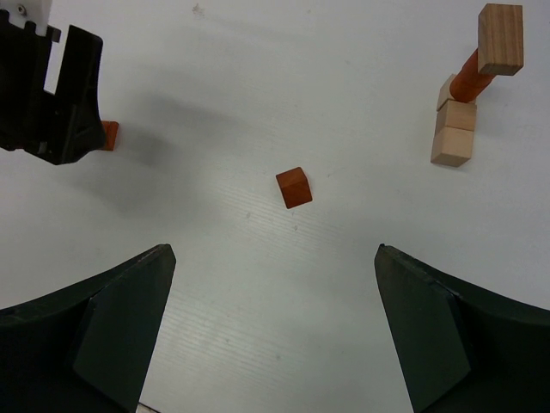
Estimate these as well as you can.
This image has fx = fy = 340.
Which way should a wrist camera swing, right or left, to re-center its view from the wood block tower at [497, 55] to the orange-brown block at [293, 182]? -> left
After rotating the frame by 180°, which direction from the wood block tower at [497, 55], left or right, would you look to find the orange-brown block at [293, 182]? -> right
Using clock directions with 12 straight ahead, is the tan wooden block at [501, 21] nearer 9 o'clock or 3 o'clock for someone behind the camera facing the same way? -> 3 o'clock
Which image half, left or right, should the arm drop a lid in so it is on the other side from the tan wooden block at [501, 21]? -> left
